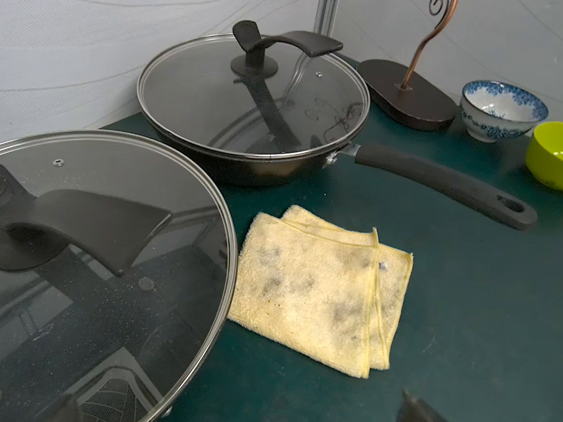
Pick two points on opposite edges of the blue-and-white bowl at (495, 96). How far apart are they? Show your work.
Physical span ≈ 12.3 cm
Opposite edges: (460, 111), (547, 111)
Span in the image = 547 - 460 = 87 px
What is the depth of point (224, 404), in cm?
26.8
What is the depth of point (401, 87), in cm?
57.5
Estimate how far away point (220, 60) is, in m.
0.467
